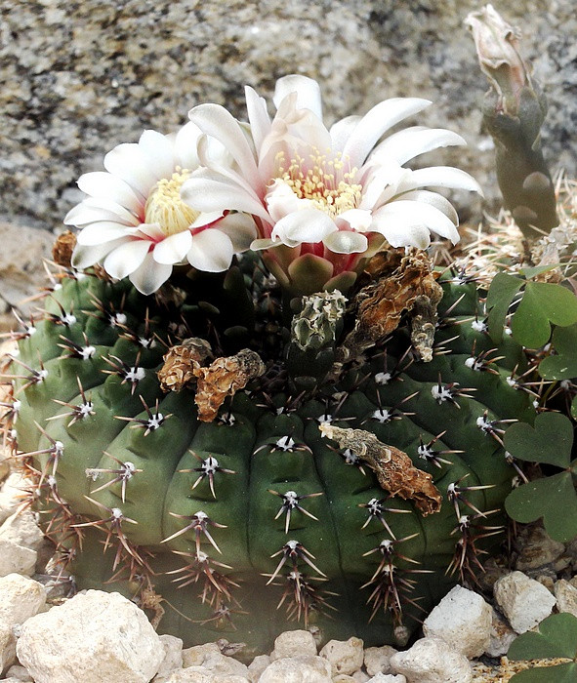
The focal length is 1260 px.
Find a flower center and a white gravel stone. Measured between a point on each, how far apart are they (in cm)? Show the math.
Flower center: at (322, 181), depth ≈ 24.0 cm
White gravel stone: at (432, 662), depth ≈ 22.5 cm
Difference across the image ≈ 9.0 cm
Depth difference = 24.0 - 22.5 = 1.5 cm
Distance = sqrt(difference across the image^2 + depth difference^2) = sqrt(9.0^2 + 1.5^2) = 9.1 cm
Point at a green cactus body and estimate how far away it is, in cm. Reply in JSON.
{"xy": [263, 470], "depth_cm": 22.4}
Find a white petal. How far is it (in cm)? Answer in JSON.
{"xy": [413, 143], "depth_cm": 23.7}
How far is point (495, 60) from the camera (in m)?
0.268
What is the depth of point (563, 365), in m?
0.237
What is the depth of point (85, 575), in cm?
24.6
